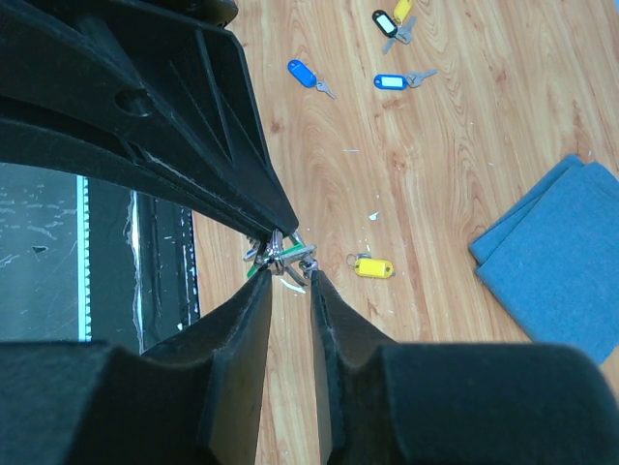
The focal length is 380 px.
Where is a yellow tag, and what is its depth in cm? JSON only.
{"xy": [366, 266], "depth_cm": 46.3}
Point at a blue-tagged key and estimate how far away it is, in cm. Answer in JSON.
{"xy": [383, 81], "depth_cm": 53.0}
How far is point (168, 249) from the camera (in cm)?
44.6
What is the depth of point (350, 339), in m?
0.080
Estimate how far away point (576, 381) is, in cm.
3.1
